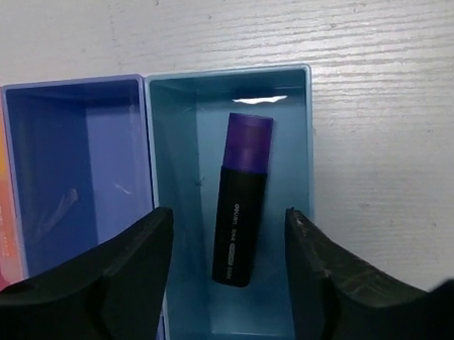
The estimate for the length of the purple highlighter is 4.1 inches.
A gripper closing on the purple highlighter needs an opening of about 1.0 inches.
